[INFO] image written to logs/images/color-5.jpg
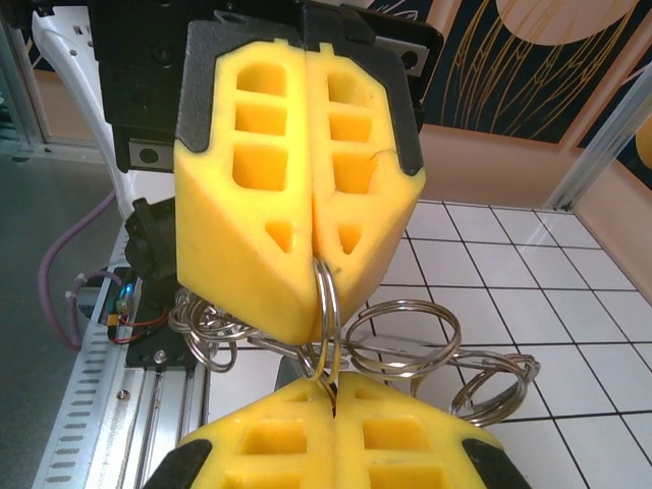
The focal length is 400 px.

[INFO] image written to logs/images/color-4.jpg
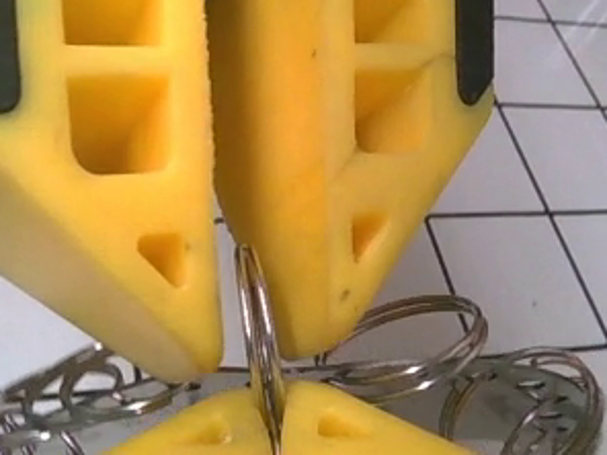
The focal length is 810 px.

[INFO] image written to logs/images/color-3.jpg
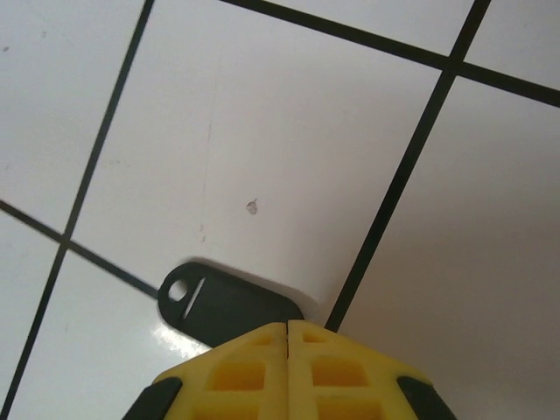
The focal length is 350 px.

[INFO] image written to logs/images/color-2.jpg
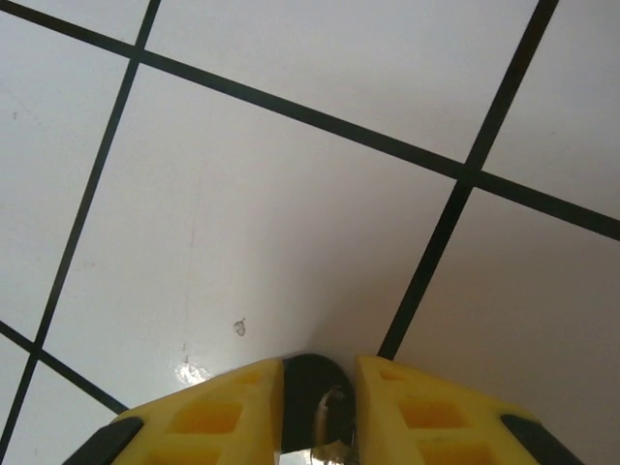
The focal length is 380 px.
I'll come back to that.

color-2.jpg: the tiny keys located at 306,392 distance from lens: 92 millimeters.
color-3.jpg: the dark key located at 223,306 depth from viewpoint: 110 millimeters.
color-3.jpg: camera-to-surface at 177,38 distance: 115 millimeters.
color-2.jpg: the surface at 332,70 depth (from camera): 96 millimeters.
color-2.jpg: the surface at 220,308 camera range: 105 millimeters.
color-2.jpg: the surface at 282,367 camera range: 90 millimeters.
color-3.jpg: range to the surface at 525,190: 89 millimeters.
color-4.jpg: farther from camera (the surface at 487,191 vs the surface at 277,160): The surface at 487,191.
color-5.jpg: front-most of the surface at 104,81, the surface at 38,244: The surface at 104,81.
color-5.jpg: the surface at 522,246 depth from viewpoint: 706 millimeters.
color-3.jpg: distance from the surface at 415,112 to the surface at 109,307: 120 millimeters.
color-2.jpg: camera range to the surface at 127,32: 114 millimeters.
